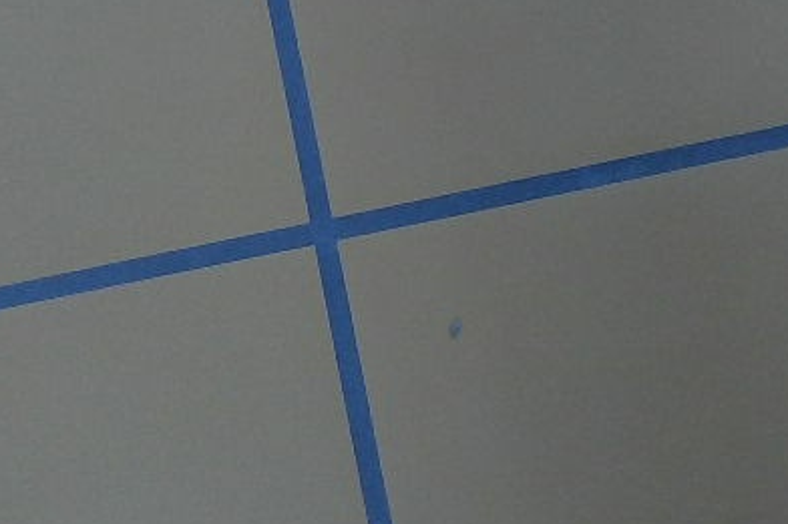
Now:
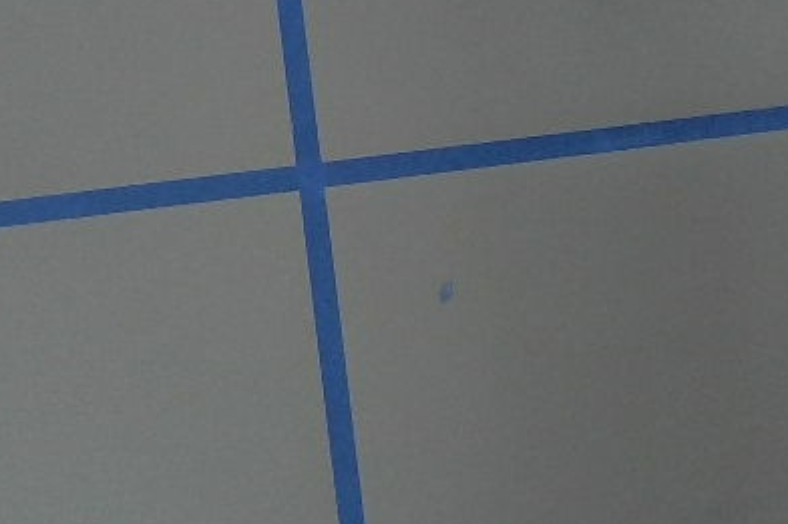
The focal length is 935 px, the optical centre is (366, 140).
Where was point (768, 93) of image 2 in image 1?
[745, 119]
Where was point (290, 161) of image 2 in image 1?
[303, 219]
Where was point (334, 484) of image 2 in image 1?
[367, 514]
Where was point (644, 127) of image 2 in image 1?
[627, 161]
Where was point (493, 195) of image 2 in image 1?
[491, 236]
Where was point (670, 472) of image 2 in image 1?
[685, 487]
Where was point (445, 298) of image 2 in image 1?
[454, 334]
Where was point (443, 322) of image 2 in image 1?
[454, 356]
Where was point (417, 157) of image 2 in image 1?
[418, 206]
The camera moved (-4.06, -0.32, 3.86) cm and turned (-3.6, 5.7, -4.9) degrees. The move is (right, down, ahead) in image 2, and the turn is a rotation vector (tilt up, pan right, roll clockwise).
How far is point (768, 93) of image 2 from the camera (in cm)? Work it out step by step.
Same point in image 1: (745, 119)
Lens distortion: small
With the camera's turn undone = (745, 119) rotated by (3.6, -5.7, 4.9) degrees = (644, 89)
Disparity in x = 644 - 768 = -124 px
Pixels from centre = 644 - 366 = 278 px
Depth = (focal length * move right - pixels from centre * move ahead) / disparity = (935 * (-4.06) - 278 * 3.86) / (-124) = (-3796.1 - 1073.08) / (-124) = -4869.18 / (-124) = 39.3 cm
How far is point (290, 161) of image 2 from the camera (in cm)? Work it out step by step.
Same point in image 1: (303, 219)
Lens distortion: small
With the camera's turn undone = (303, 219) rotated by (3.6, -5.7, 4.9) degrees = (205, 151)
Disparity in x = 205 - 290 = -85 px
Pixels from centre = 205 - 366 = -161 px
Depth = (focal length * move right - pixels from centre * move ahead) / disparity = (935 * (-4.06) - (-161) * 3.86) / (-85) = (-3796.1 - (-621.46)) / (-85) = -3174.64 / (-85) = 37.3 cm
